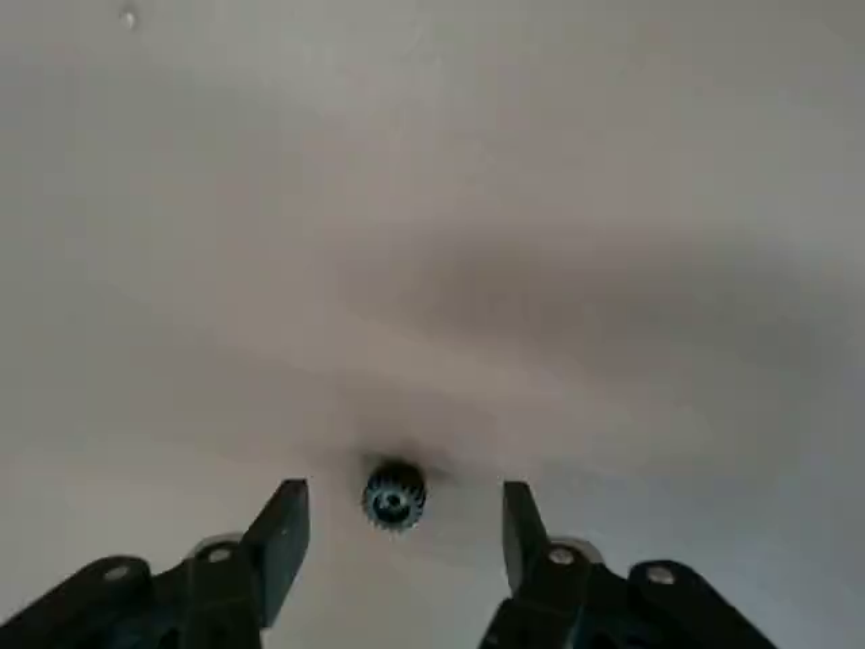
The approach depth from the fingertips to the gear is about 2.5 centimetres.
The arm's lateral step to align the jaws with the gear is 0.6 centimetres to the left.
